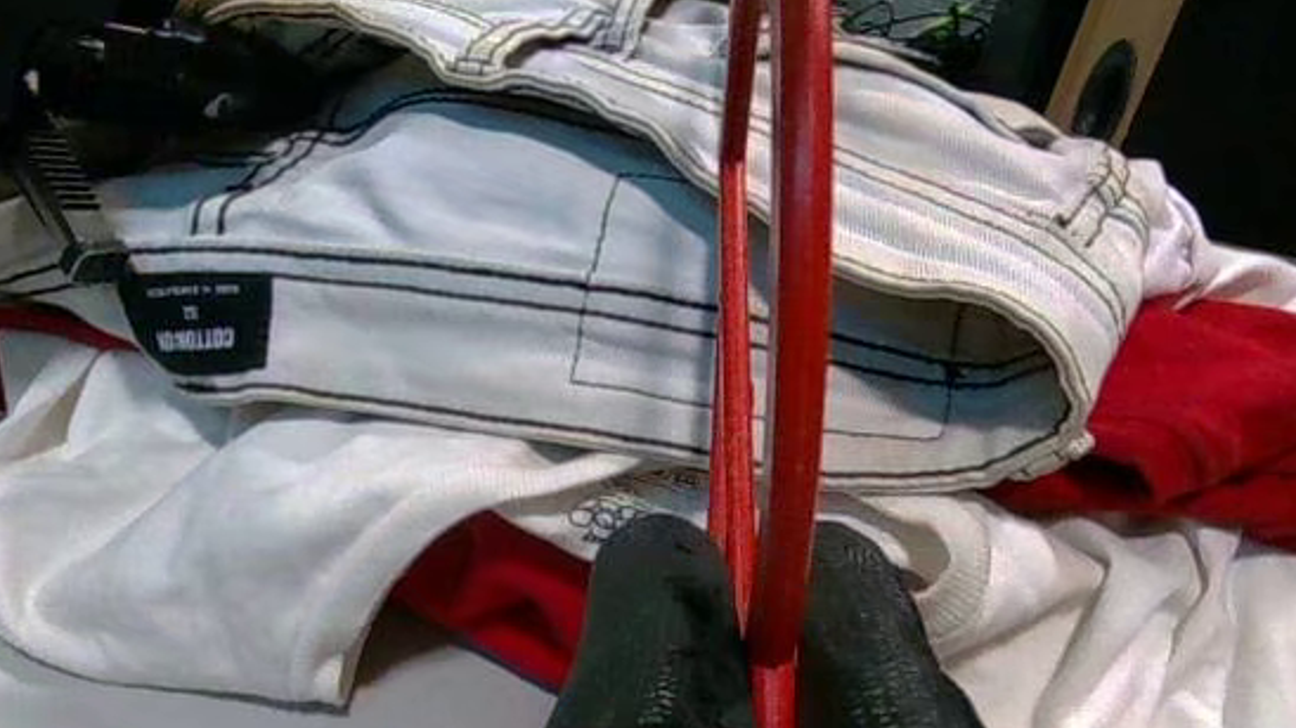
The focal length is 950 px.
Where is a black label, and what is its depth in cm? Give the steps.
Location: (202, 320)
Opposite edges: (196, 273), (196, 374)
Span in the image = 374 - 273 = 101 px
True span ≈ 2.3 cm
Distance from the camera = focal length × true span / span in the image = 950 × 2.3 / 101 = 21.6 cm
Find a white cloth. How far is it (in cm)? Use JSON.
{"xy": [1200, 707], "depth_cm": 19.4}
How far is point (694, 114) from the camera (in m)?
0.199
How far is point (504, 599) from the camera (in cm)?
22.1
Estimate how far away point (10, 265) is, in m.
0.243
